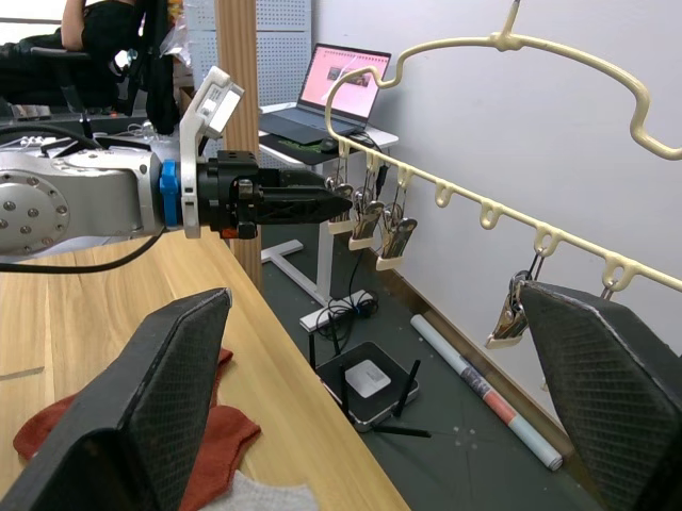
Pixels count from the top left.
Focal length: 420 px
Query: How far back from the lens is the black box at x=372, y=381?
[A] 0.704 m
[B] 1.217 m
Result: B
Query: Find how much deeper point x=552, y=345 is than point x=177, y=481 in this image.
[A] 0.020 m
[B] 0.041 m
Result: A
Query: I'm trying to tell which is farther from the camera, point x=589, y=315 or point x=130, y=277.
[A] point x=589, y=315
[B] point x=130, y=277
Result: B
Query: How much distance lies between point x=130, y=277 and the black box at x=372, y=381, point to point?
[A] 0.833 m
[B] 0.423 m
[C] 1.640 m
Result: A
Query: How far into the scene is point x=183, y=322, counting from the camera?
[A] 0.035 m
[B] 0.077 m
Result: B
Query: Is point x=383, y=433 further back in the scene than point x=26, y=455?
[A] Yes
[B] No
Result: A
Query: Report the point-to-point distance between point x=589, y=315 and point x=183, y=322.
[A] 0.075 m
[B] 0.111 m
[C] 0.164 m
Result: A
